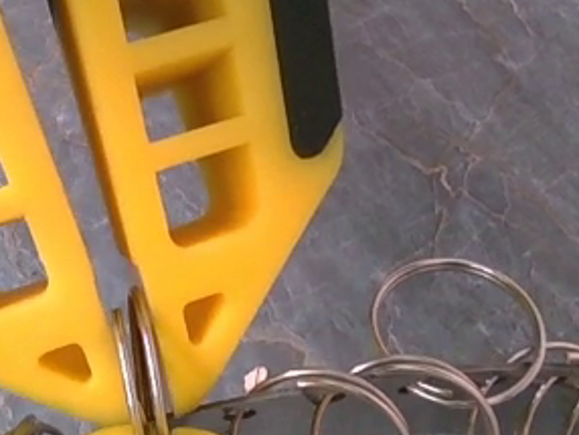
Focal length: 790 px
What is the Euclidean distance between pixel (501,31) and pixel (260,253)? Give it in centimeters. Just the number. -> 30.3
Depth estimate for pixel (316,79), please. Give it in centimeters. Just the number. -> 8.9
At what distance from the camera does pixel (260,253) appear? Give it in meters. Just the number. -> 0.093
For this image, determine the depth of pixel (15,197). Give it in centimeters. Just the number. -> 8.1
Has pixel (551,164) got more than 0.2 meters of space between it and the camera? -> Yes.
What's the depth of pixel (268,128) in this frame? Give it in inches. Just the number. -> 3.5
